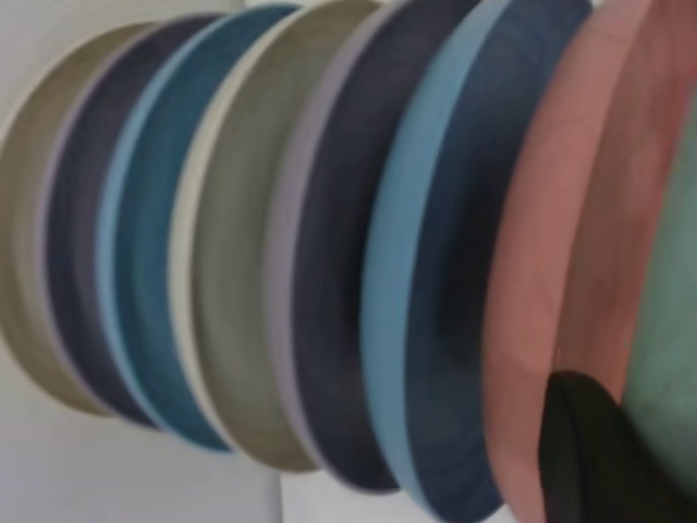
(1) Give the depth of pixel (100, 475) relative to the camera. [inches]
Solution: That's 26.1 in.
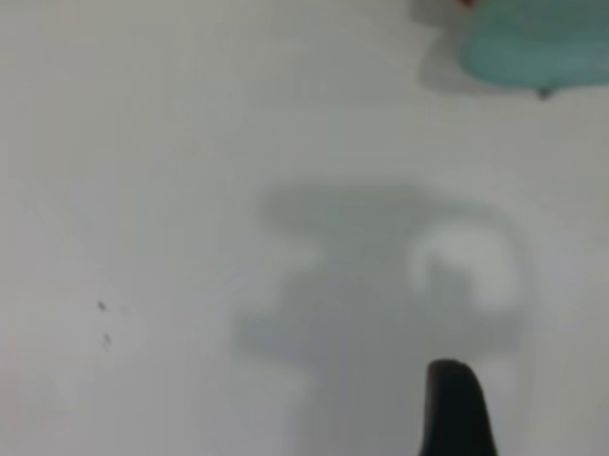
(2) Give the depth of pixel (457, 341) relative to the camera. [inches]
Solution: That's 15.5 in.
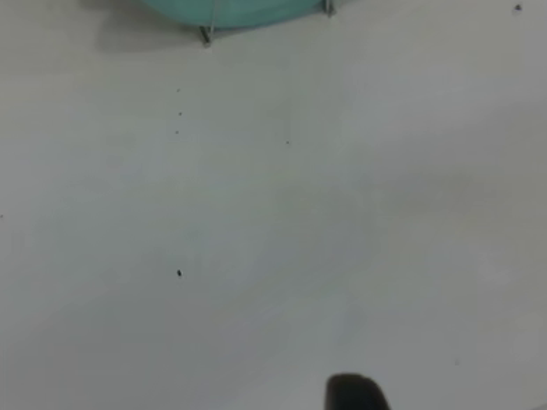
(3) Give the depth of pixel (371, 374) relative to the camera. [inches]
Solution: That's 16.5 in.
